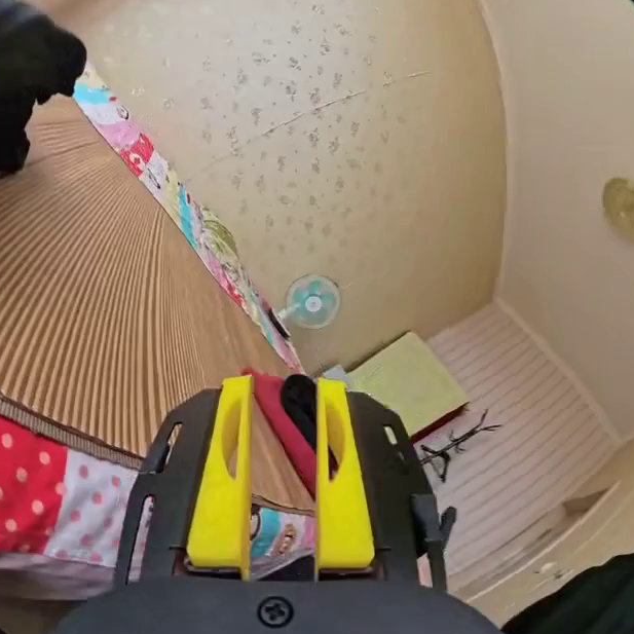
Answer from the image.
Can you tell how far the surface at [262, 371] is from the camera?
about 102.8 cm
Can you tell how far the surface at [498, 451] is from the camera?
about 242.9 cm
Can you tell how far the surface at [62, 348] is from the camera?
about 21.1 cm
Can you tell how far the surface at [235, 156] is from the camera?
about 164.4 cm
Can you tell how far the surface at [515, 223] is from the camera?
about 278.2 cm
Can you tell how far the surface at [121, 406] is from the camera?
about 25.0 cm
